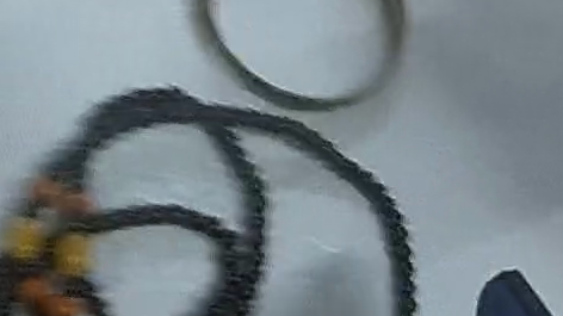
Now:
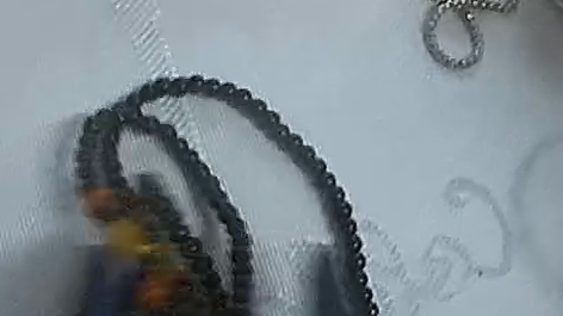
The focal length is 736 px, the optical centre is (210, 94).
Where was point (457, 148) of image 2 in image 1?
[246, 52]
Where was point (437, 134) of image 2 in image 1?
[222, 38]
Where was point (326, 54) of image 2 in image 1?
out of view
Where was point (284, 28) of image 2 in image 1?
out of view
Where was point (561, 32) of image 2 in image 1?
out of view
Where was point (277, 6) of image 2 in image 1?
out of view
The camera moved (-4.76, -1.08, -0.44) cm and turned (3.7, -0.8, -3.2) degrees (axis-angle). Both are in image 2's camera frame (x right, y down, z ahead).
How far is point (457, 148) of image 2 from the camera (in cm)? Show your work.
Match in image 1: (246, 52)
Lens distortion: too large to triangulate
Estimated depth ≈ 16.5 cm
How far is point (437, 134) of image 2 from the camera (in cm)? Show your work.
Match in image 1: (222, 38)
Lens distortion: too large to triangulate
Estimated depth ≈ 16.6 cm
